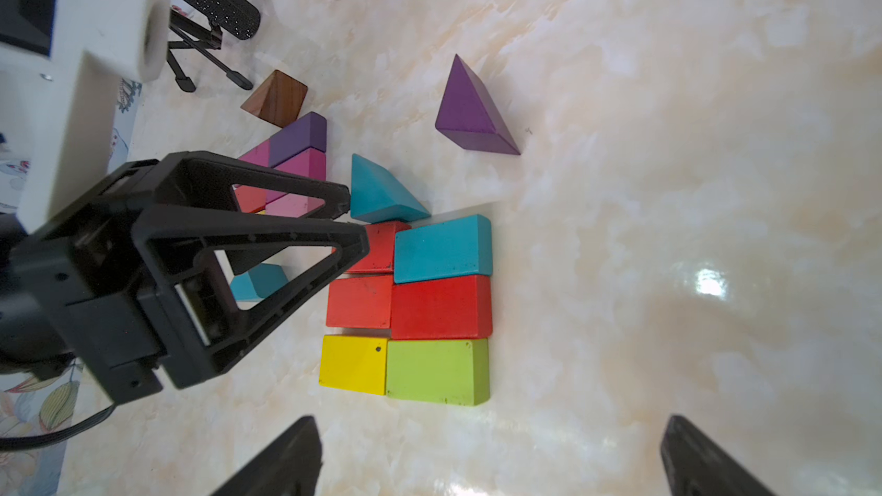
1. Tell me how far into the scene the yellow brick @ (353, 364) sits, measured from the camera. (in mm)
217 mm
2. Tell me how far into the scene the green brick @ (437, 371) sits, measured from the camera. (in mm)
185 mm
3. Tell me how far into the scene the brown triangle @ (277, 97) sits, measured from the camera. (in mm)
308 mm
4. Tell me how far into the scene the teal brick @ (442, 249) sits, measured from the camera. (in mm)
196 mm
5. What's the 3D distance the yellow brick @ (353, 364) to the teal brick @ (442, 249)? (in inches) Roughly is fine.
4 in
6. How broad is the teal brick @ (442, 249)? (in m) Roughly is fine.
0.03 m
